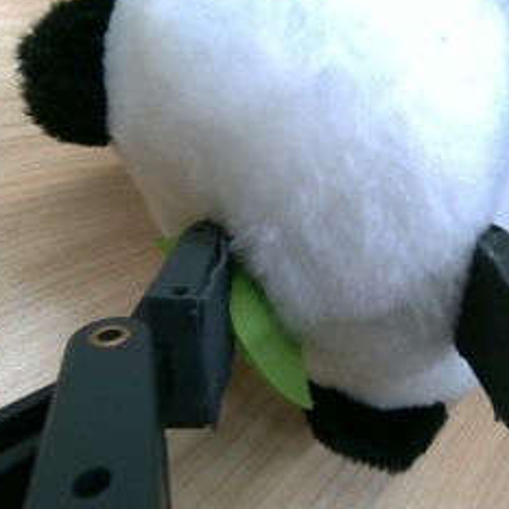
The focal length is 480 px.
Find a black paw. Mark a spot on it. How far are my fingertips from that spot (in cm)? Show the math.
Where the fingertips would meet: at (333, 278), depth ≈ 11.4 cm
Black paw: at (376, 427), depth ≈ 12.1 cm
Forward = object depth − fingertip depth = 12.1 − 11.4 = 0.7 cm
Right of the fingertips ≈ 1.2 cm
Down from the fingertips ≈ 3.9 cm
Straight-line distance = √(forward² + right² + down²) = √(0.7² + 1.2² + 3.9²) = 4.1 cm
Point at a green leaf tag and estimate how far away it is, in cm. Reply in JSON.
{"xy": [267, 341], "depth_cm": 9.2}
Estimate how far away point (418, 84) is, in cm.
9.3
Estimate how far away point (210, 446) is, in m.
0.12
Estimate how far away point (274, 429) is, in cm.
13.5
